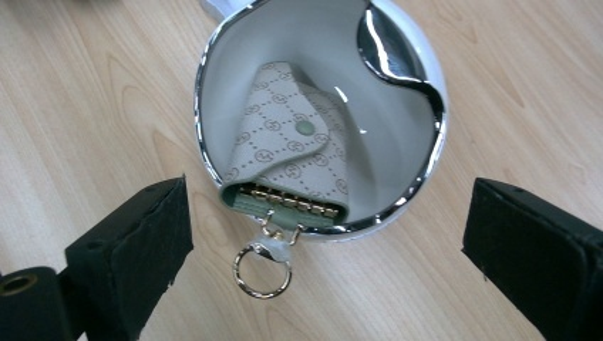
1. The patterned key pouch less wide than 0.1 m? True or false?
true
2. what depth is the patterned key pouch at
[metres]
0.147
